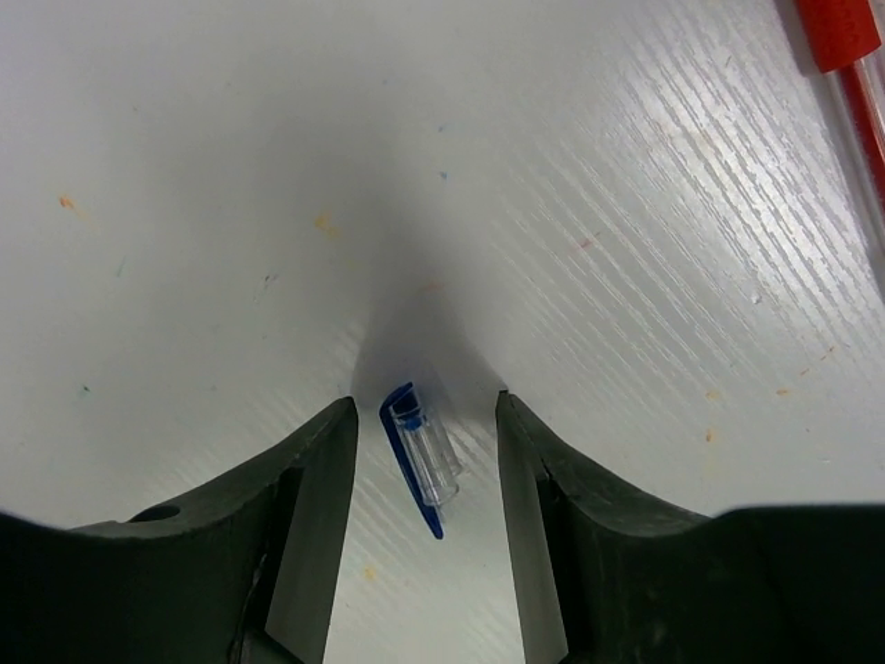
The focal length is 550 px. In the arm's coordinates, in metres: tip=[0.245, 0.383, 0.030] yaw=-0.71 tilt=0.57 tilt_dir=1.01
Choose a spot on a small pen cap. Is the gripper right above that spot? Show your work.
Small pen cap: pixel (427, 466)
Going straight down, the gripper lands at: (426, 403)
Gap right in the picture ≈ -0.001 m
Gap up in the picture ≈ -0.022 m
Picture right, in the arm's axes = (cos(yaw), sin(yaw)) = (cos(-0.71), sin(-0.71)) = (0.758, -0.652)
Picture up, in the arm's axes = (-sin(yaw), cos(yaw)) = (0.652, 0.758)
Move = gap right * picture right + gap up * picture up = -0.001 * (0.758, -0.652) + (-0.022) * (0.652, 0.758) = (-0.015, -0.016) m
Goal = tip + move = (0.245, 0.383) + (-0.015, -0.016) = (0.230, 0.367) m
Length of the move = sqrt((-0.015)^2 + (-0.016)^2) = 0.022 m
Lined up (within 0.02 m)? 0.022 >= 0.02, so no
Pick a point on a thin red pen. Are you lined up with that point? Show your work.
Thin red pen: pixel (848, 62)
Going straight down, the gripper lands at: (426, 403)
Gap right in the picture ≈ 0.089 m
Gap up in the picture ≈ 0.082 m
Picture right, in the arm's axes = (cos(yaw), sin(yaw)) = (cos(-0.71), sin(-0.71)) = (0.758, -0.652)
Picture up, in the arm's axes = (-sin(yaw), cos(yaw)) = (0.652, 0.758)
Move = gap right * picture right + gap up * picture up = 0.089 * (0.758, -0.652) + 0.082 * (0.652, 0.758) = (0.121, 0.004) m
Goal = tip + move = (0.245, 0.383) + (0.121, 0.004) = (0.366, 0.387) m
Length of the move = sqrt(0.121^2 + 0.004^2) = 0.121 m
Lined up (within 0.02 m)? 0.121 >= 0.02, so no
